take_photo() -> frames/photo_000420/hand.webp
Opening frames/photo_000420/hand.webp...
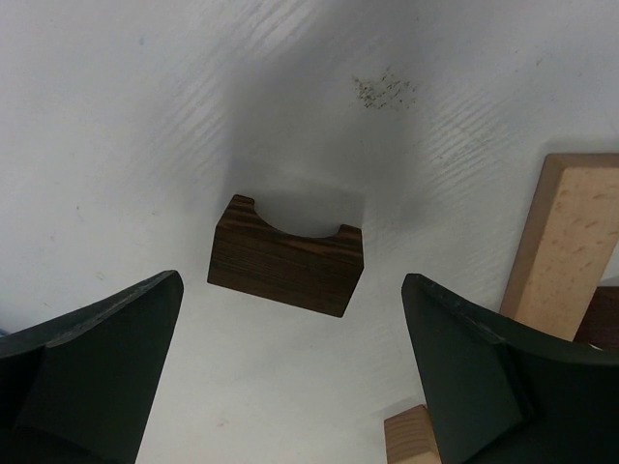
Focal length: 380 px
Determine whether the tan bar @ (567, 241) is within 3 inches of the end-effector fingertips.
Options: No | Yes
No
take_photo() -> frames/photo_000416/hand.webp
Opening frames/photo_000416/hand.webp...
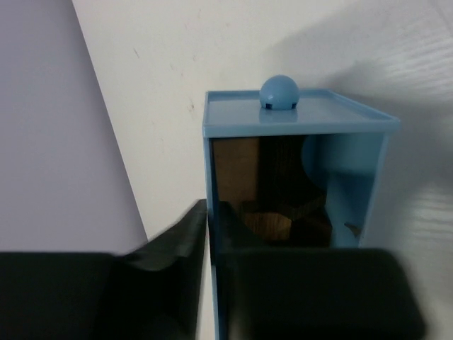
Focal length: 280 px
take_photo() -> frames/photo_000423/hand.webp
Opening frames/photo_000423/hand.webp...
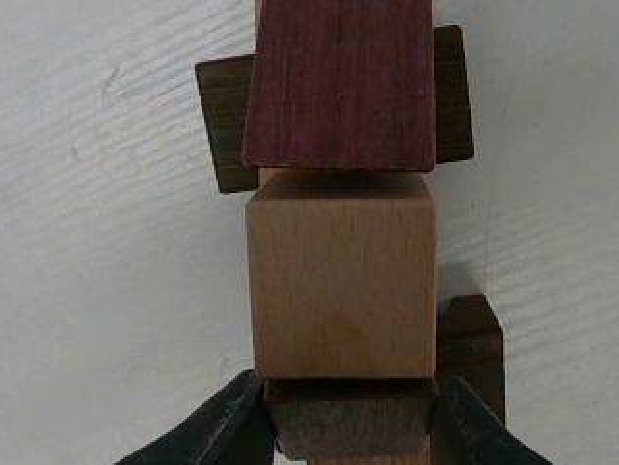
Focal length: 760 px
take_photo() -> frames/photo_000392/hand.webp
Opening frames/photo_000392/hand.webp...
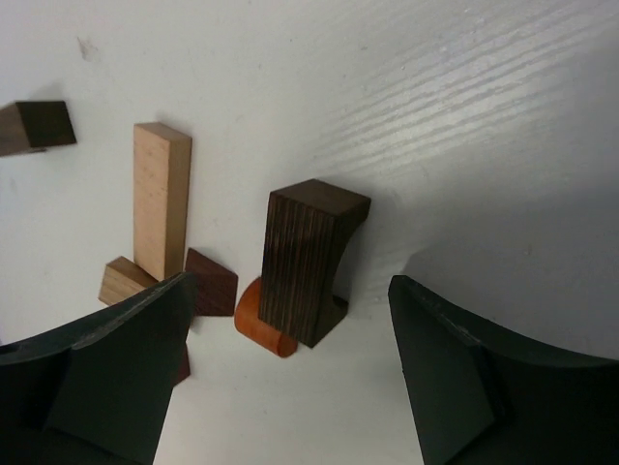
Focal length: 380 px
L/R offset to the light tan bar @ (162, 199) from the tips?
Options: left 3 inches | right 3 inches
left 3 inches
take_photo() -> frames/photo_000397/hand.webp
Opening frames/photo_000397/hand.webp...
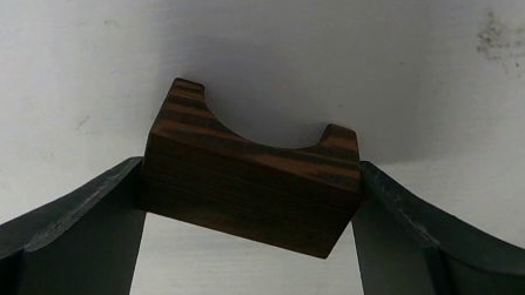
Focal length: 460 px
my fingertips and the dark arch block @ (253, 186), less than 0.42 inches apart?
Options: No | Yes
No
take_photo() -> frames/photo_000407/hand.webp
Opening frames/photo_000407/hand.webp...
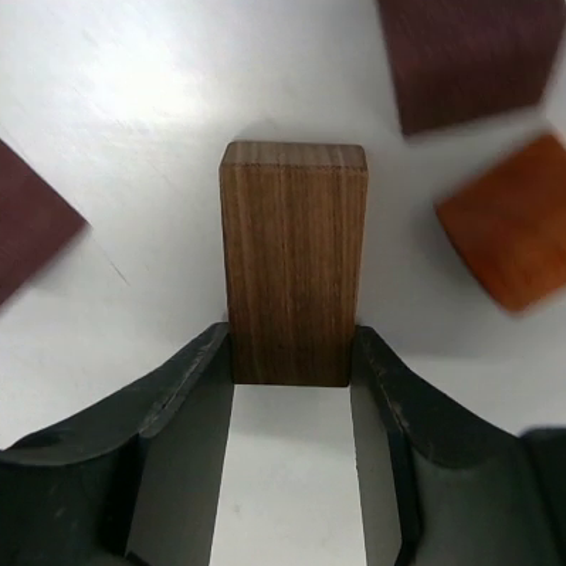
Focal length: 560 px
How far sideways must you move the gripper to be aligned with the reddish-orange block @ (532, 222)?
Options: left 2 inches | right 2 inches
right 2 inches
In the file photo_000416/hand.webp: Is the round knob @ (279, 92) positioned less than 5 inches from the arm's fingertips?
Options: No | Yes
Yes
